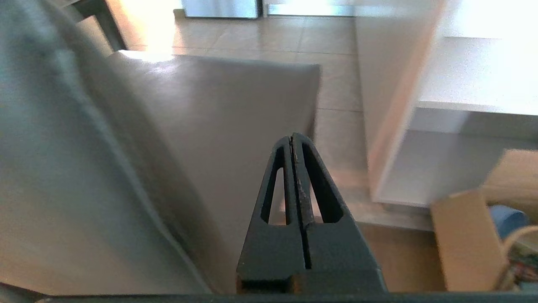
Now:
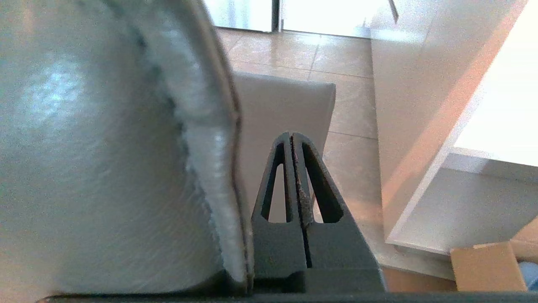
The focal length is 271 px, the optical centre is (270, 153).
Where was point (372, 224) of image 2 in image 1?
[361, 188]
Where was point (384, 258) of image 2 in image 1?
[372, 217]
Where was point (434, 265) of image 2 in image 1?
[417, 219]
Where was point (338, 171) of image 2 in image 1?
[328, 145]
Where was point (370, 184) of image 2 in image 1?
[359, 153]
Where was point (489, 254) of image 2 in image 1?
[463, 202]
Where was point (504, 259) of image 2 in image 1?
[475, 205]
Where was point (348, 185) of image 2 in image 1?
[338, 156]
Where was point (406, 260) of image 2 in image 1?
[393, 218]
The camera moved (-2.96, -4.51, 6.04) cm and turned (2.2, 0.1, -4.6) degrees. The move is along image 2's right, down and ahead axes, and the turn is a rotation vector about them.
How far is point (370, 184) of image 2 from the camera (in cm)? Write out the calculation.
Match in image 1: (359, 153)
Lens distortion: small
With the camera's turn undone = (359, 153) rotated by (-2.2, -0.1, 4.6) degrees = (358, 171)
Disparity in y = 171 - 184 = -13 px
Pixels from centre = 171 - 153 = 18 px
Depth = (focal length · move down - pixels from centre · move ahead) / disparity = (271 · (-4.51) - 18 · 6.04) / (-13) = (-1222.21 - 108.72) / (-13) = -1330.93 / (-13) = 102.4 cm
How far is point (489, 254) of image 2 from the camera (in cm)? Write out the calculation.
Match in image 1: (463, 202)
Lens distortion: small
With the camera's turn undone = (463, 202) rotated by (-2.2, -0.1, 4.6) degrees = (459, 228)
Disparity in x = 459 - 489 = -30 px
Pixels from centre = 459 - 270 = 189 px
Depth = (focal length · move right - pixels from centre · move ahead) / disparity = (271 · (-2.96) - 189 · 6.04) / (-30) = (-802.16 - 1141.56) / (-30) = -1943.72 / (-30) = 64.8 cm
